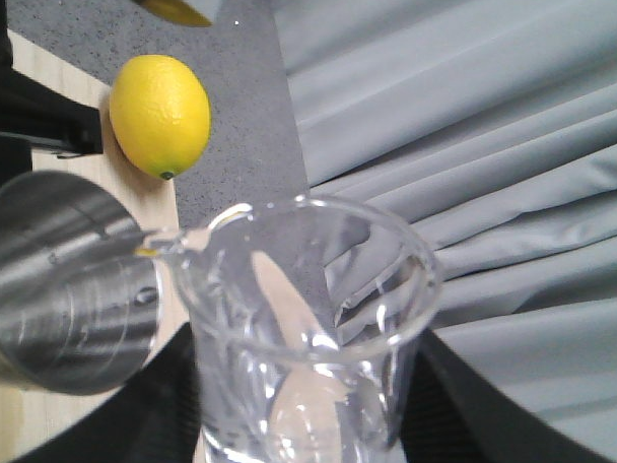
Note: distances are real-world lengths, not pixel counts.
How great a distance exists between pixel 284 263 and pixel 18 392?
0.527ft

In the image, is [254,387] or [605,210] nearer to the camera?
[254,387]

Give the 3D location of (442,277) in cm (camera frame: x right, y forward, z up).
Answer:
(15.9, 59.1, -5.5)

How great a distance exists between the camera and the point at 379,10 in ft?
2.397

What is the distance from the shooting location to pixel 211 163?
0.484 meters

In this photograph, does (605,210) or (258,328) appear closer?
(258,328)

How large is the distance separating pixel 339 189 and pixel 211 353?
61.2 centimetres

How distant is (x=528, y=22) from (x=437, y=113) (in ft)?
0.497

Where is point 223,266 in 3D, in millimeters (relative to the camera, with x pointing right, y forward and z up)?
(-22, 130, -9)

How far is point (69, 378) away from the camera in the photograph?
0.114 m

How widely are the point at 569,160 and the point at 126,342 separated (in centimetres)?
57.7

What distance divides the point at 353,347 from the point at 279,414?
2.0cm

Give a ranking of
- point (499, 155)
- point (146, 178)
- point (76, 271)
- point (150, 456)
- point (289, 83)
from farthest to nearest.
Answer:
point (289, 83) > point (499, 155) > point (146, 178) > point (76, 271) > point (150, 456)

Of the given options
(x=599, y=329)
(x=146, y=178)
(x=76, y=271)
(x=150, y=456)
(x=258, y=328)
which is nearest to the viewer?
(x=150, y=456)

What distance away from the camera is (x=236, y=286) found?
135 millimetres

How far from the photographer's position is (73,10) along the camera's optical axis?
0.370 metres

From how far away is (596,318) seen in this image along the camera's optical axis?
52.7 centimetres

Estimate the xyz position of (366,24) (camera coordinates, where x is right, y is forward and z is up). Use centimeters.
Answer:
(8.7, 74.2, 30.9)

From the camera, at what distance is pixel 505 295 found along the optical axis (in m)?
0.562

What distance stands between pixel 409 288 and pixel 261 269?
0.050 meters

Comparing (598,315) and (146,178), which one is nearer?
(146,178)

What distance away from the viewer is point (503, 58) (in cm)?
62.4

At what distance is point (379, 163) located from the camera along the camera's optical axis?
0.706 metres
